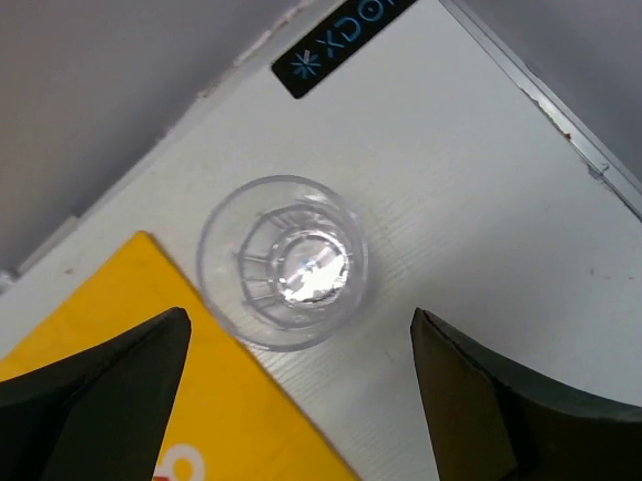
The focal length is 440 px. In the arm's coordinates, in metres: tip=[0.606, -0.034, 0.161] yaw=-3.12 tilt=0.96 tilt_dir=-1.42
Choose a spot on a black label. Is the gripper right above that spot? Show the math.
Black label: at (339, 44)
Where the gripper would land: (347, 310)
Error right in the image ≈ -0.005 m
Error up in the image ≈ 0.182 m
Image right, in the arm's axes = (cos(yaw), sin(yaw)) = (cos(-3.12), sin(-3.12)) = (-1.000, -0.022)
Image up, in the arm's axes = (-sin(yaw), cos(yaw)) = (0.022, -1.000)
Move = error right · image right + error up · image up = -0.005 · (-1.000, -0.022) + 0.182 · (0.022, -1.000) = (0.009, -0.182) m
New position = tip + move = (0.606, -0.034) + (0.009, -0.182) = (0.615, -0.216) m
Length of the move = √(0.009² + (-0.182)²) = 0.182 m
Lined up (within 0.02 m)? 0.182 ≥ 0.02, so no
